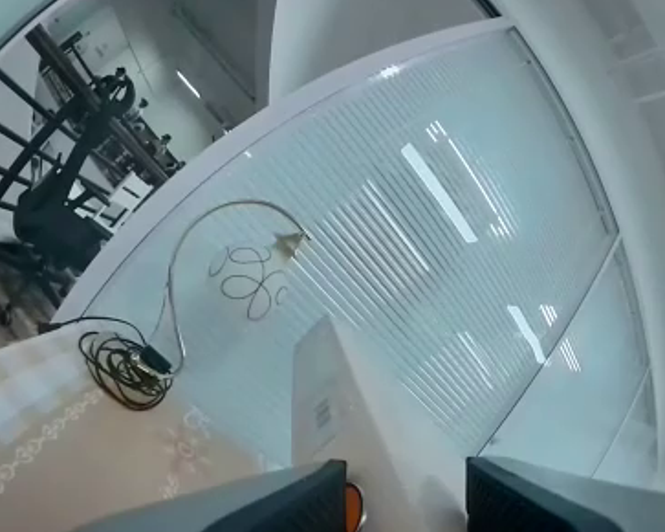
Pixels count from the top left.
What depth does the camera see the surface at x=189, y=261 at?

0.585 m

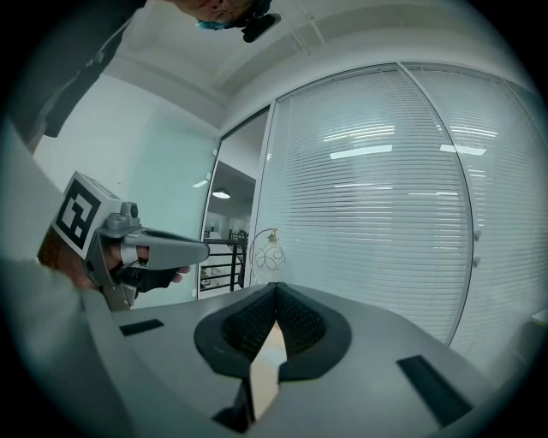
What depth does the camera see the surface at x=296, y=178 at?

0.717 m

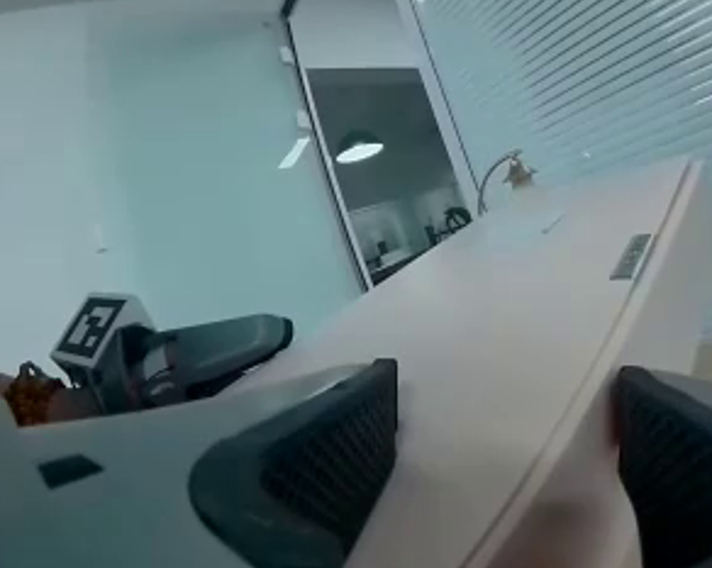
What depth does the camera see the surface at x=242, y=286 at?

1.599 m

